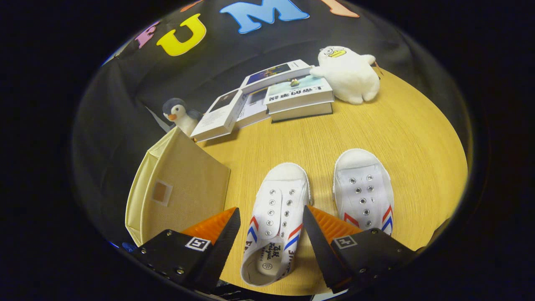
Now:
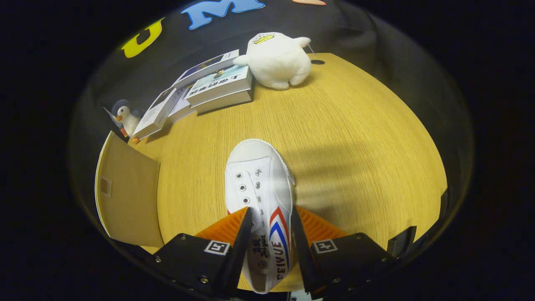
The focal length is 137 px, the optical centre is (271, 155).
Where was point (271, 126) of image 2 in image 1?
[359, 138]
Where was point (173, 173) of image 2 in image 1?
[249, 180]
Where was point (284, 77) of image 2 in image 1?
[359, 92]
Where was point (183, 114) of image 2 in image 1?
[254, 120]
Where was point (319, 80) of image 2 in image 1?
[384, 96]
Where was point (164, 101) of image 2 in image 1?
[230, 105]
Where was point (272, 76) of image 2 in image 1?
[350, 90]
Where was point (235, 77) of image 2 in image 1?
[318, 87]
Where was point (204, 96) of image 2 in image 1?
[287, 103]
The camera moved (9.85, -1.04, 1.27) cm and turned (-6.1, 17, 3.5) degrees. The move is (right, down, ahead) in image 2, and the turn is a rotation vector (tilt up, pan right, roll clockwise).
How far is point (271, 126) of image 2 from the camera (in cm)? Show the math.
Match in image 1: (359, 138)
Lens distortion: too large to triangulate
Depth ≈ 25.4 cm
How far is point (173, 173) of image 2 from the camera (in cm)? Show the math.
Match in image 1: (249, 180)
Lens distortion: too large to triangulate
Depth ≈ 25.7 cm
